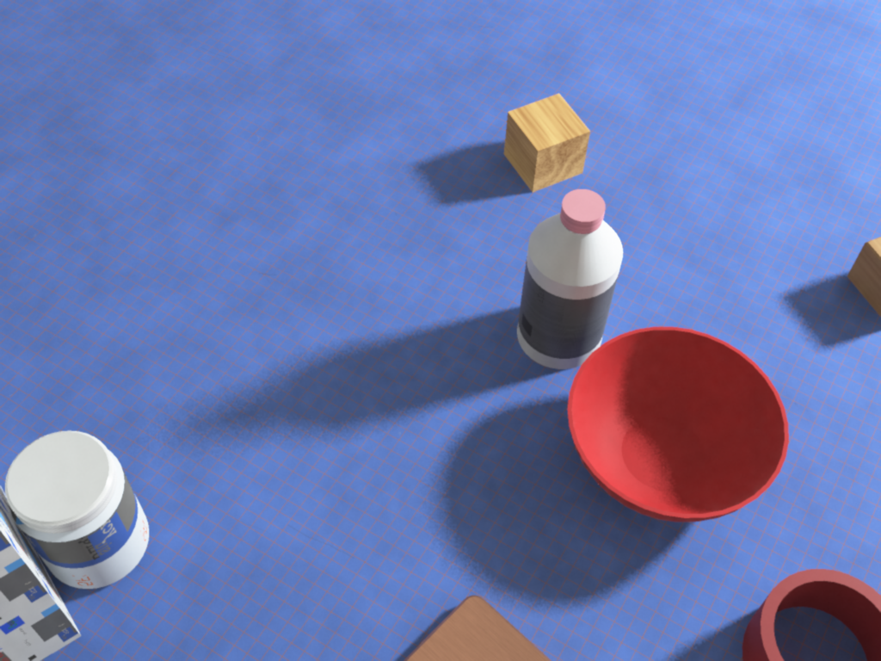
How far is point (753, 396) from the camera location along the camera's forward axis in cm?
80.0

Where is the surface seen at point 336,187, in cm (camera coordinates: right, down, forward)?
(-9.3, -12.8, 96.4)

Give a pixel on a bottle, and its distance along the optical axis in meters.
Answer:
(569, 282), 0.768 meters

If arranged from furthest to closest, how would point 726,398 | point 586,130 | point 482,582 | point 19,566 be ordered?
point 586,130
point 726,398
point 482,582
point 19,566

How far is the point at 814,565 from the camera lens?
0.77 m

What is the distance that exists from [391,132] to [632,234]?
244mm

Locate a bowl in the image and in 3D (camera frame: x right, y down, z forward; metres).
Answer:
(677, 423), at (0.182, 0.072, 0.827)

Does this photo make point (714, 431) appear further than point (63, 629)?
Yes

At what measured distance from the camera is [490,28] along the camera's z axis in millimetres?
1089

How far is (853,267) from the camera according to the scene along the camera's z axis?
902 mm

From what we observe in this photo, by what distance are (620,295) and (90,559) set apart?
1.516 ft

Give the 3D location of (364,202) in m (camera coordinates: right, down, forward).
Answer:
(-0.067, -0.113, 0.954)

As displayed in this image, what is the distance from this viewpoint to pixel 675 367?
828 millimetres

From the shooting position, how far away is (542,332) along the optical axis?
82.7 centimetres

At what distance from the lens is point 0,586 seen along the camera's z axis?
62.7 cm

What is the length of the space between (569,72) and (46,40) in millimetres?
517

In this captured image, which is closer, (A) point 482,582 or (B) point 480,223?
(A) point 482,582

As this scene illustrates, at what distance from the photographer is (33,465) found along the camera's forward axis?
27.01 inches

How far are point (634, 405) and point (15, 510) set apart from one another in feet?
1.47
